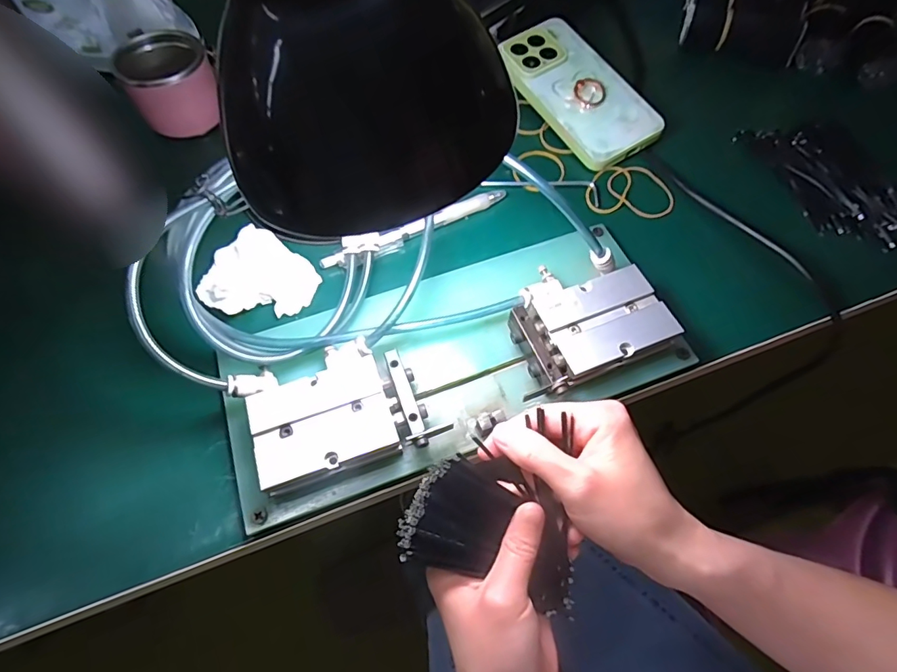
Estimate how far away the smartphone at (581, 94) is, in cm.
40.6
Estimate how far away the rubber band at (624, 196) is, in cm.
37.5
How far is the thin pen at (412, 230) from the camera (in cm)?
35.2
